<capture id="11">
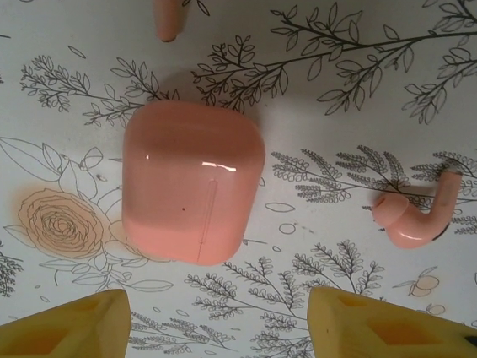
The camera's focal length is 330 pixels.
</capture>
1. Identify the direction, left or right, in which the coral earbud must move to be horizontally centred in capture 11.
left
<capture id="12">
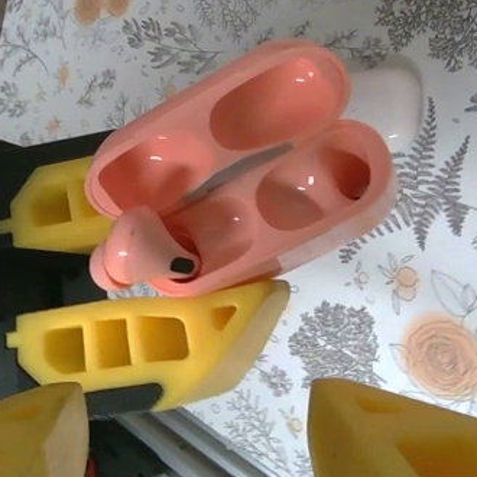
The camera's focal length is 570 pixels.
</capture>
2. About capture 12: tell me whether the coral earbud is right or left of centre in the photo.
left
